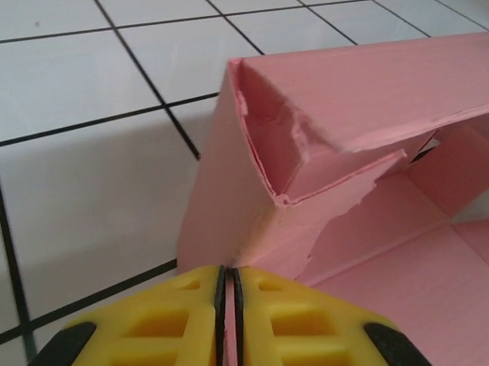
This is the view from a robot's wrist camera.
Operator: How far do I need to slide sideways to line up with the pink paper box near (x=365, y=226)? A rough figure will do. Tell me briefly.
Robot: 0.07 m to the right, approximately.
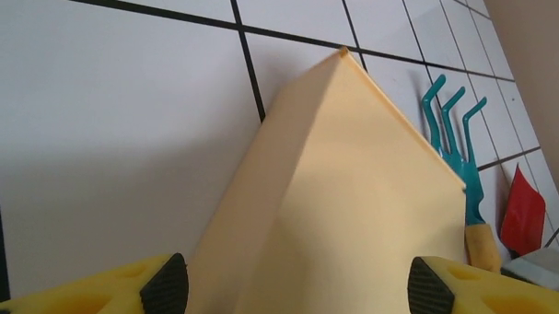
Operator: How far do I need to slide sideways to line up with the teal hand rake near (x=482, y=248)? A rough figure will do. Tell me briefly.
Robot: 0.13 m to the right, approximately.
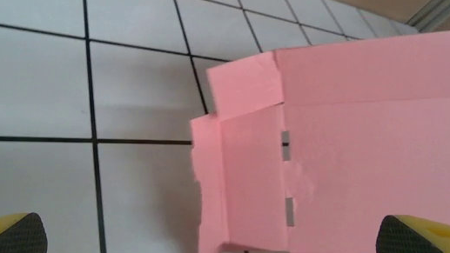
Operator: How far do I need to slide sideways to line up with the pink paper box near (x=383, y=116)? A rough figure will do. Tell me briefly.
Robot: 0.10 m to the right, approximately.
